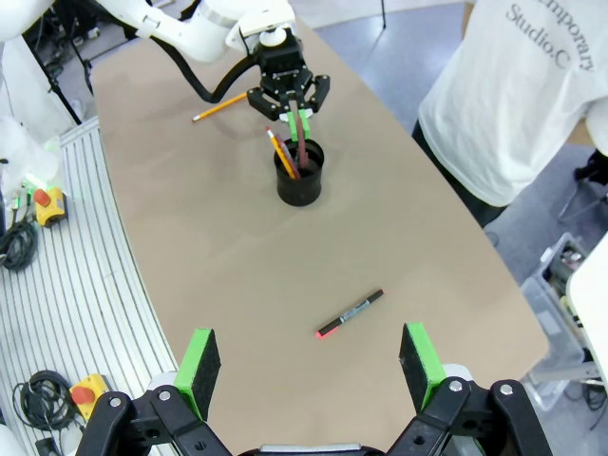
What distance separates the emergency-stop box at column 47, row 208 from the camera? Reply in plain English. The camera is 27.9 in from the emergency-stop box at column 47, row 208.
What distance separates point column 520, row 280 from the camera? Reply in plain English. The camera is 59.4 in from point column 520, row 280.
What distance separates point column 85, row 23 from the camera? Reply in plain English. The camera is 81.2 in from point column 85, row 23.
What distance separates the marker at column 351, row 312 from the camera? Reply in plain English. The camera is 21.5 in from the marker at column 351, row 312.
